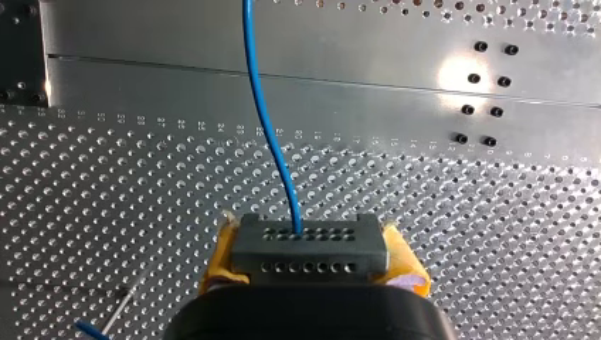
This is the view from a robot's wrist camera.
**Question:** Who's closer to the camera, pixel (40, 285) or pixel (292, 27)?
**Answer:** Pixel (292, 27)

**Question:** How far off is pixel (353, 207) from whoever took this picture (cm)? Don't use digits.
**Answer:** Forty-six centimetres

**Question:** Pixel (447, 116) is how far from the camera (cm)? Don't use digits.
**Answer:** Forty-three centimetres

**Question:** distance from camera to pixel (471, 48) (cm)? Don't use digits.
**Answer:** Forty-one centimetres

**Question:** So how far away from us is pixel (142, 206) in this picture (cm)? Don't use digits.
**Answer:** Forty-six centimetres

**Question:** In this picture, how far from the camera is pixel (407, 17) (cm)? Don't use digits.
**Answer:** Forty centimetres

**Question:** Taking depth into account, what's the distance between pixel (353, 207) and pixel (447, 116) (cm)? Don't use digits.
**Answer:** Thirteen centimetres

